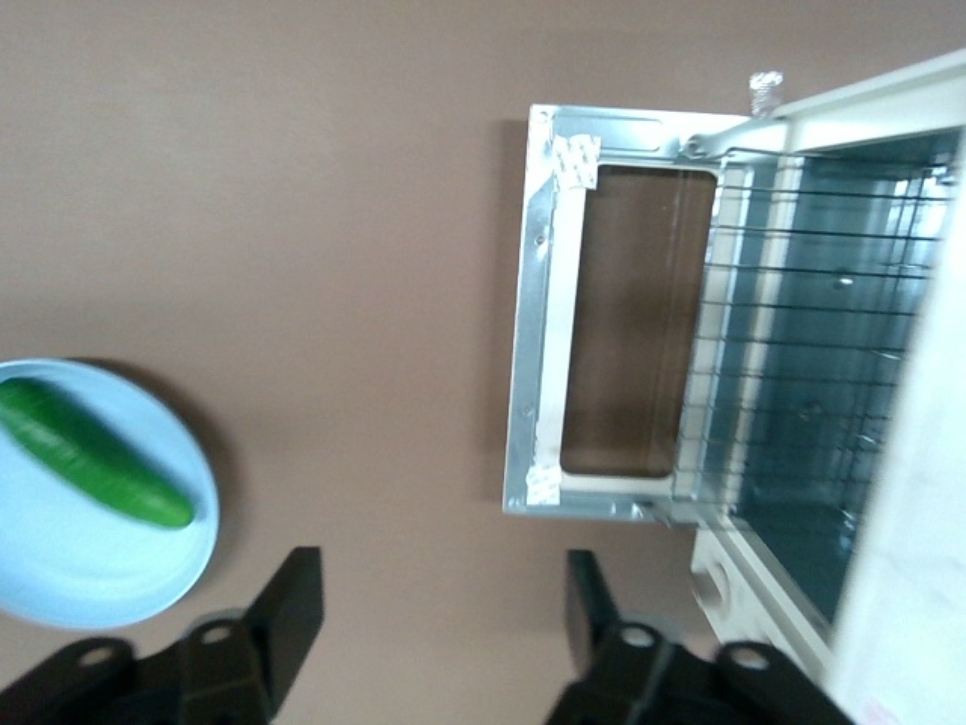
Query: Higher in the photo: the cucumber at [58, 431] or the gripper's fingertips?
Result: the cucumber at [58, 431]
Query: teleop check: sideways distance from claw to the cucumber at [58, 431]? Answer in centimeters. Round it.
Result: left: 31 cm
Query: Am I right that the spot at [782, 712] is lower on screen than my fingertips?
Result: yes
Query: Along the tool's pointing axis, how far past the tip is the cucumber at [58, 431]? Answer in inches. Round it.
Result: 10 in
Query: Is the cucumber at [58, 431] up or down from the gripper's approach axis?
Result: down
